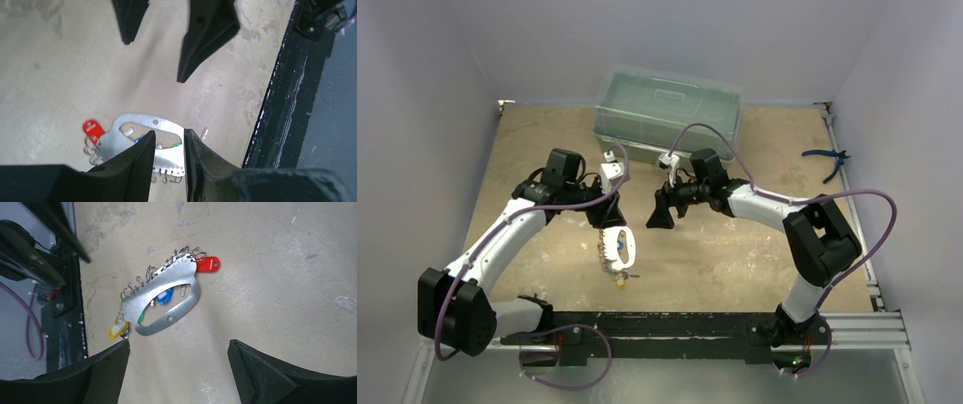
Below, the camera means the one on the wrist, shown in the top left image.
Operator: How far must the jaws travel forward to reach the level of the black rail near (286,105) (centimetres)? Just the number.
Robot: 15.9
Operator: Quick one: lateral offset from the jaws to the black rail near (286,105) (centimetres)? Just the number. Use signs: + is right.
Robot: +22.4
